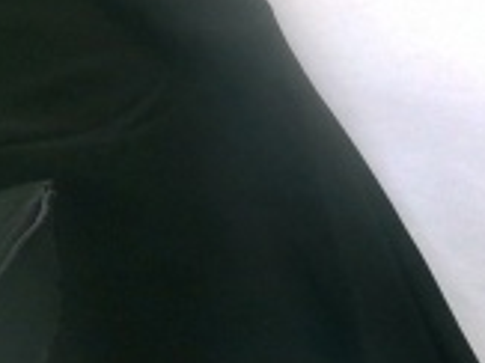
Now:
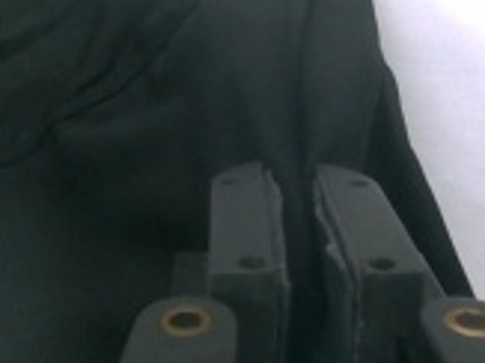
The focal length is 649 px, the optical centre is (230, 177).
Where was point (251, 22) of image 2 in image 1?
out of view
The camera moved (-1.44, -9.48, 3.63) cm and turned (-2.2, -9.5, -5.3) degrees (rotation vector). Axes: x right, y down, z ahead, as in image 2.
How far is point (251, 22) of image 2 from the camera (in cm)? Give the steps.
In image 1: out of view, so can't triangulate
Estimated depth: about 17.9 cm
